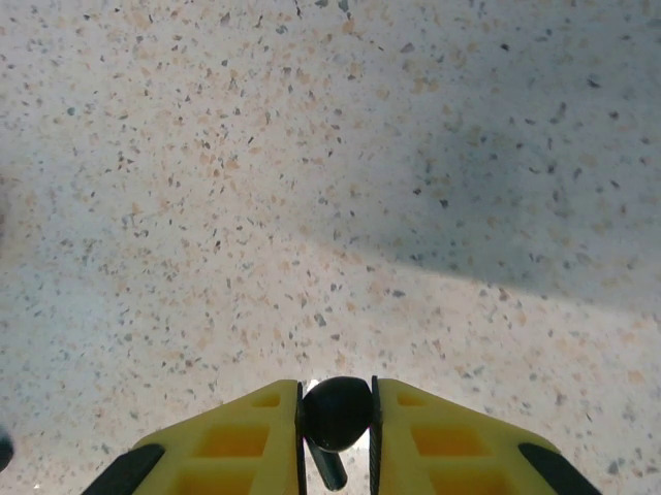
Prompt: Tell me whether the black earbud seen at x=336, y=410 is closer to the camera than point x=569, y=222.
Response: yes

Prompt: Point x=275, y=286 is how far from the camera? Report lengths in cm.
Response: That's 13.9 cm.

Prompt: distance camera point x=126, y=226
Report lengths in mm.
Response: About 153 mm from the camera.

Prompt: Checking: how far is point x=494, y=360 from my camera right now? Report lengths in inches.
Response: Somewhere near 4.8 in.

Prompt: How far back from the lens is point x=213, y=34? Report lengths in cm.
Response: Looks like 12.9 cm.

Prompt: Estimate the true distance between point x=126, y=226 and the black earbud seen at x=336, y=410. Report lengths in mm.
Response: Somewhere around 113 mm.

